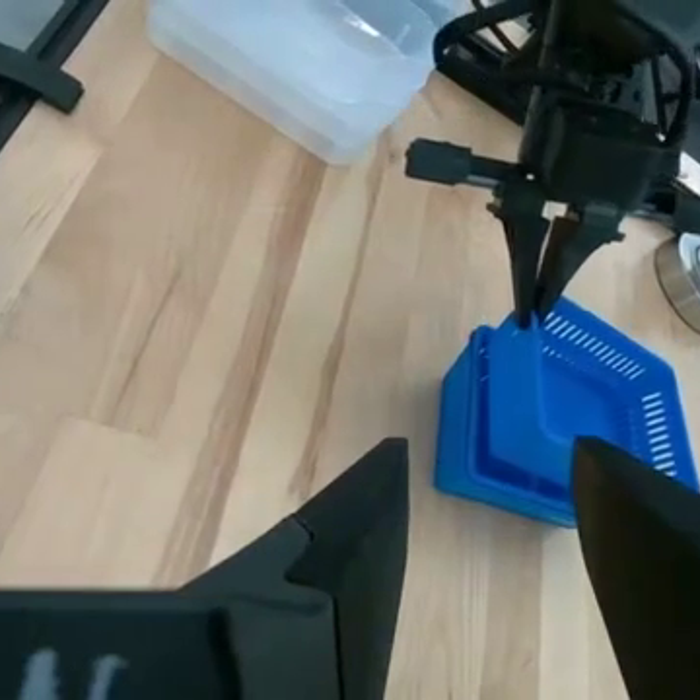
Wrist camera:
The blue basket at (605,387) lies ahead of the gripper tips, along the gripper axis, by 363 mm.
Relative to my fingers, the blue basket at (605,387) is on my right.
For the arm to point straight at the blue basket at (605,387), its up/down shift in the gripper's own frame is 146 mm down.
